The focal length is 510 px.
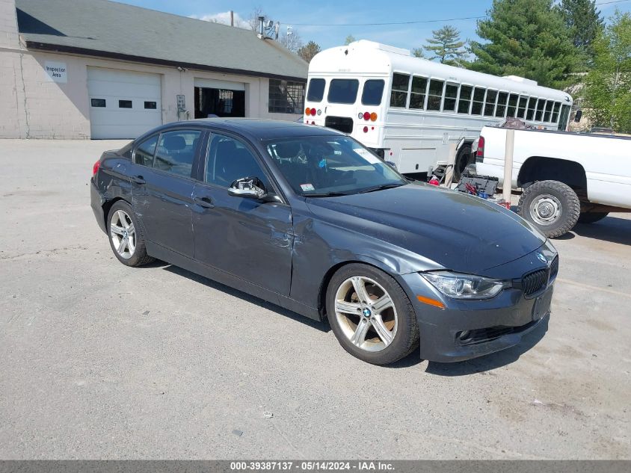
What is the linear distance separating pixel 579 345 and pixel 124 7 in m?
26.4

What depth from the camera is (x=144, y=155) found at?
5.34 metres

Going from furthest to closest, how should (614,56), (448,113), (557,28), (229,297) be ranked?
(557,28) → (614,56) → (448,113) → (229,297)

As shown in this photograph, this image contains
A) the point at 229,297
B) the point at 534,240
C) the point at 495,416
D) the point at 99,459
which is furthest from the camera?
the point at 229,297

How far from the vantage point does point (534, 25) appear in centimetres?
3493

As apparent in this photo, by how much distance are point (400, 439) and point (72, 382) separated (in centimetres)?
215

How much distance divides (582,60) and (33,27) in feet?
125

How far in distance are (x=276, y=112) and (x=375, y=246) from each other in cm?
2534

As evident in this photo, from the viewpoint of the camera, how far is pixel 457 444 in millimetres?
2894

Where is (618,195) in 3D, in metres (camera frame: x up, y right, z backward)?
(0.57, 4.23, -7.14)

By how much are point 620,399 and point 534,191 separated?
5035 millimetres

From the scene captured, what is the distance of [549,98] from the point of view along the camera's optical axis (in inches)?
694

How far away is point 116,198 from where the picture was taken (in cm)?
554

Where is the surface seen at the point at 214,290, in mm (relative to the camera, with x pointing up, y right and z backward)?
(-528, -987, -5024)

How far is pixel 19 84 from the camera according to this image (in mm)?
18382

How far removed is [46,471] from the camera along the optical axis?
8.48 feet

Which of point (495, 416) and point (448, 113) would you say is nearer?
point (495, 416)

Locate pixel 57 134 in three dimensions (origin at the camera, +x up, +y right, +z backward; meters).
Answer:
(3.92, -9.89, -19.60)

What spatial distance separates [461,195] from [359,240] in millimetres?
1660

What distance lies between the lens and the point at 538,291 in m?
3.64

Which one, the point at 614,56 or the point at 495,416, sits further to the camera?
the point at 614,56

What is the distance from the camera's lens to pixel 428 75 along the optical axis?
1189 centimetres

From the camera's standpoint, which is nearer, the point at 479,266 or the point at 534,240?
the point at 479,266
